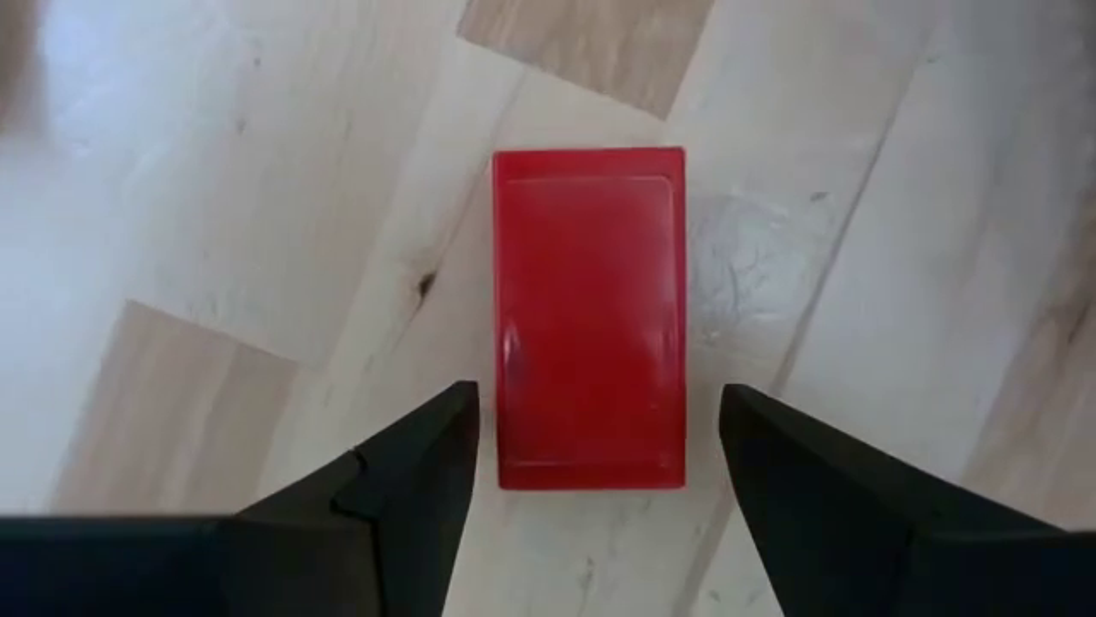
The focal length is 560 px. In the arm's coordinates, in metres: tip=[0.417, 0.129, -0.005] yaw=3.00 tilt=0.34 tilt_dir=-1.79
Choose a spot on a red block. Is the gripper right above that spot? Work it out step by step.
Red block: at (589, 317)
Spot straight below the gripper: (603, 406)
Offset right in the image ≈ -0.004 m
Offset up in the image ≈ 0.018 m
Image right, in the arm's axes = (cos(yaw), sin(yaw)) = (cos(3.00), sin(3.00)) = (-0.990, 0.141)
Image up, in the arm's axes = (-sin(yaw), cos(yaw)) = (-0.141, -0.990)
Move = offset right × image right + offset up × image up = -0.004 × (-0.990, 0.141) + 0.018 × (-0.141, -0.990) = (0.001, -0.018) m
Target = tip + move = (0.417, 0.129) + (0.001, -0.018) = (0.418, 0.111) m
Length of the move = √(0.001² + (-0.018)²) = 0.018 m
Lined up (within 0.02 m)? 0.018 < 0.02, so yes
